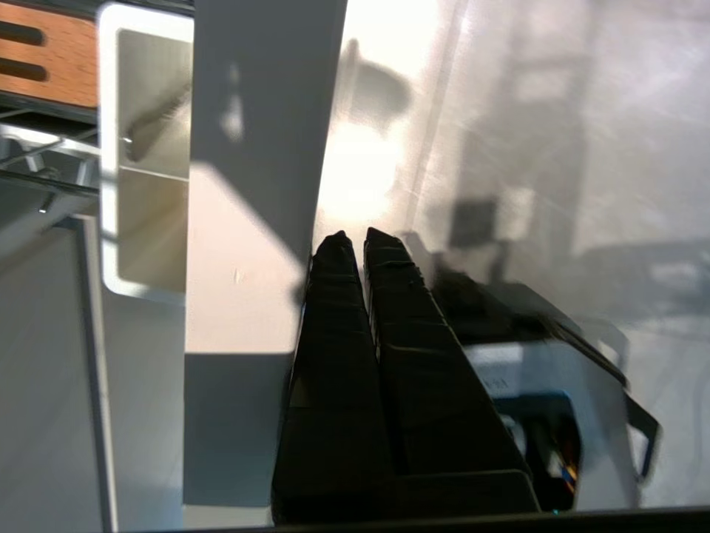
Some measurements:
pixel (x=664, y=159) or pixel (x=672, y=353) farther away: pixel (x=672, y=353)
pixel (x=630, y=67) observed depth (centimetres): 78.0
pixel (x=441, y=30) ↔ pixel (x=427, y=86) distance (centimetres): 8.2
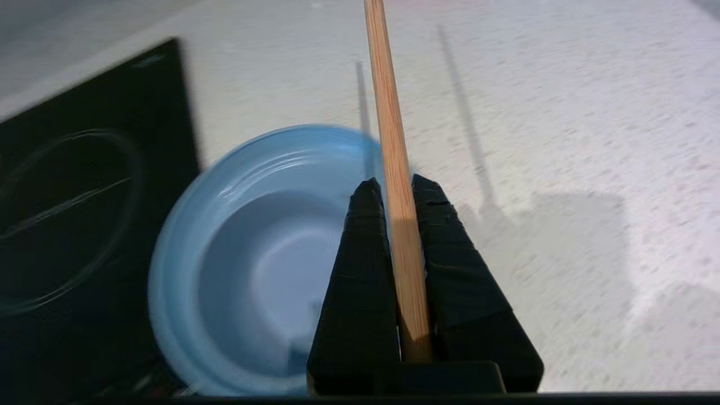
pixel (x=221, y=149) or pixel (x=555, y=380) farther away: pixel (x=221, y=149)
pixel (x=143, y=278) observed depth (centimetres): 28.9
pixel (x=143, y=278) ↔ pixel (x=364, y=66) distance (centimetres): 26.0
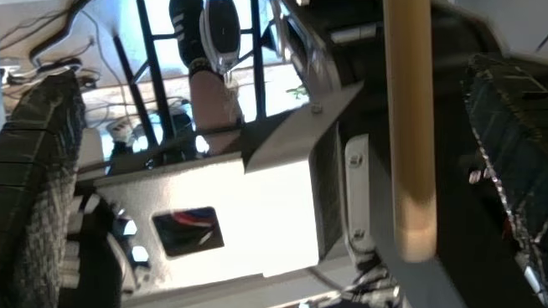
pixel (x=333, y=46) or pixel (x=170, y=69) farther away: pixel (x=170, y=69)
pixel (x=450, y=76) observed depth (centimetres): 46.0
pixel (x=333, y=46) ↔ pixel (x=330, y=89) distance (centimetres): 6.2
